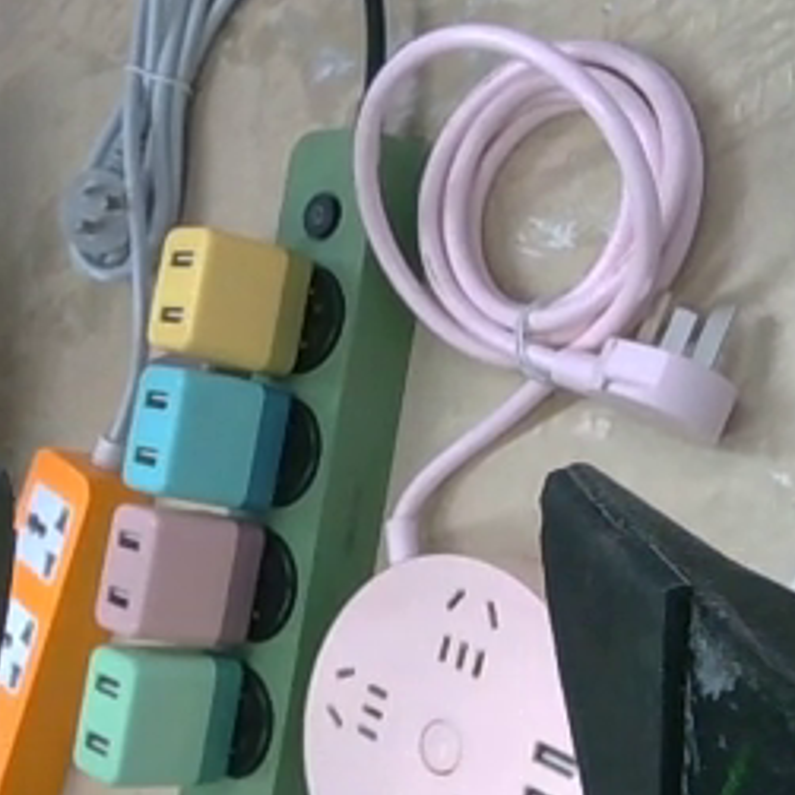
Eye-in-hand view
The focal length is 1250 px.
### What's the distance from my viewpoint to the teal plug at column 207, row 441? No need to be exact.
Roughly 0.39 m.

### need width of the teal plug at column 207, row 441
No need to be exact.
Roughly 0.05 m.

